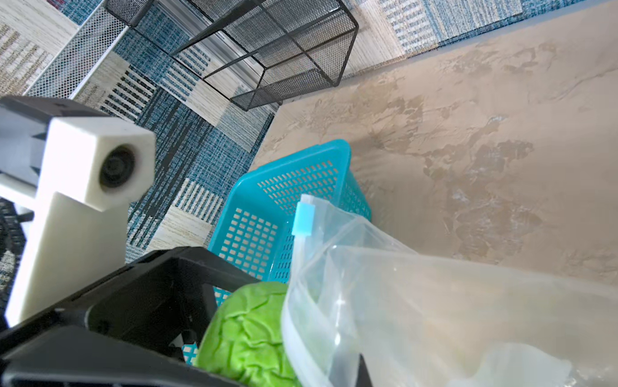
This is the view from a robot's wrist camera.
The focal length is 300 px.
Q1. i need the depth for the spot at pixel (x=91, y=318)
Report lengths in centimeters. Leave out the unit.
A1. 13.4

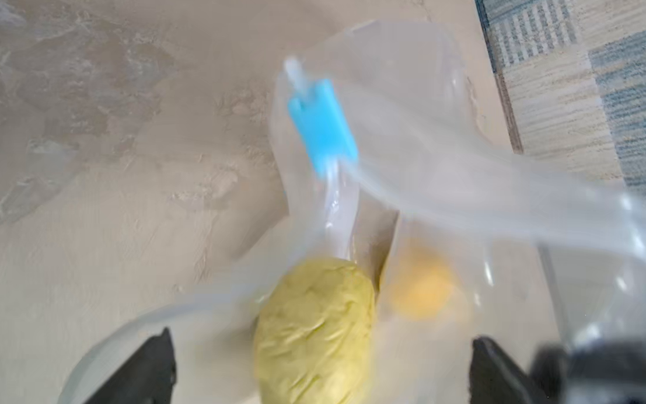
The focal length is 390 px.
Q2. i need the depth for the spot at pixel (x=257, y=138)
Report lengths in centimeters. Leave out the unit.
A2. 26.9

